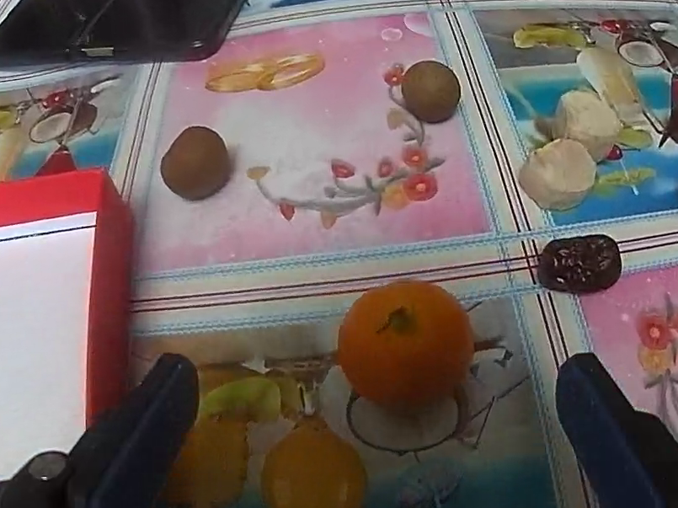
If the robot picked up the black phone, which way would it have to carry it in the image to reach the small orange at pixel (404, 343), down or up? Format: JSON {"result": "down"}
Horizontally in the photo, is the path from the black phone to the small orange at pixel (404, 343) to the right or to the left? Format: JSON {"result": "right"}
Taking the small orange at pixel (404, 343) as the reference, is the black phone closer or farther from the camera's point of view? Format: JSON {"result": "farther"}
Does the small orange at pixel (404, 343) span less than 14 mm in width? Format: JSON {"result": false}
